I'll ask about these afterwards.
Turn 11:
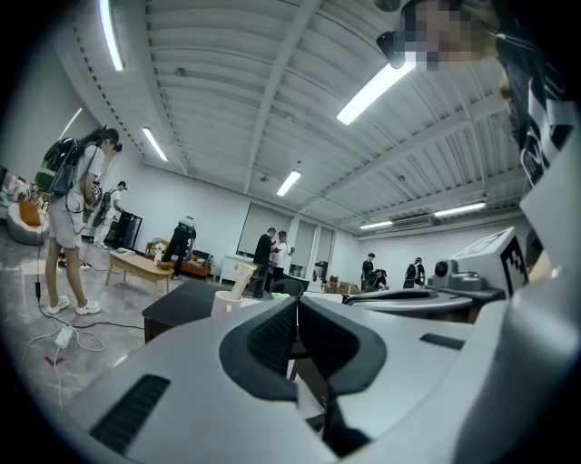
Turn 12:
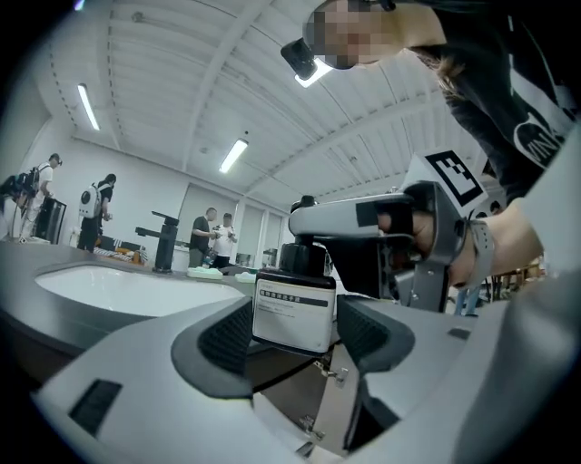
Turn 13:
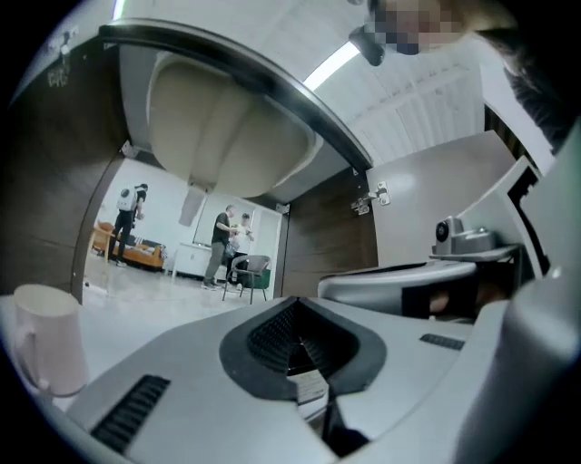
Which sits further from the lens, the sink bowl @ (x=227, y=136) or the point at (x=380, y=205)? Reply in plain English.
The point at (x=380, y=205) is further away.
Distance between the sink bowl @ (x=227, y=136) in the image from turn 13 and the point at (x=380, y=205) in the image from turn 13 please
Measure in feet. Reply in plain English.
That's roughly 1.2ft.
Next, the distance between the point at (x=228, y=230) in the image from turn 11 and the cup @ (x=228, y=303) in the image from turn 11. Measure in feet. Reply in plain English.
Estimated: 13.0ft.
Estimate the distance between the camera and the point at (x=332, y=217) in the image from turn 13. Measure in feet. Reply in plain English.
About 1.4ft from the camera.
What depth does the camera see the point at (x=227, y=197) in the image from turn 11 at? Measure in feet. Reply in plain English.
It's 12.9ft away.
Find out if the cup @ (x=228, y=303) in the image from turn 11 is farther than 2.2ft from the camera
No
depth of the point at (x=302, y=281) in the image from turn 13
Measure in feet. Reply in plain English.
1.5ft, roughly.
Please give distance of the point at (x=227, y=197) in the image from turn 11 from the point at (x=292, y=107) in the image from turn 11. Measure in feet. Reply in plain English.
Looks like 10.7ft.
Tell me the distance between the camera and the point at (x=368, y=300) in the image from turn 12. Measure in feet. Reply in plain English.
0.3ft from the camera.
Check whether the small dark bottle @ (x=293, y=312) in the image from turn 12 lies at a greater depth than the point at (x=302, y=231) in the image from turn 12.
No
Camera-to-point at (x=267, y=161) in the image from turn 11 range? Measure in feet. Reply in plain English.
Close to 8.8ft.
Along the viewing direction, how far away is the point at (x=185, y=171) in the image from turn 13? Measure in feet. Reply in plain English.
Roughly 0.9ft from the viewpoint.
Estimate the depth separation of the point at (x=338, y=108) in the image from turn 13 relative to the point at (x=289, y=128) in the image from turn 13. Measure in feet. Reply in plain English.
I'd say 4.7ft.
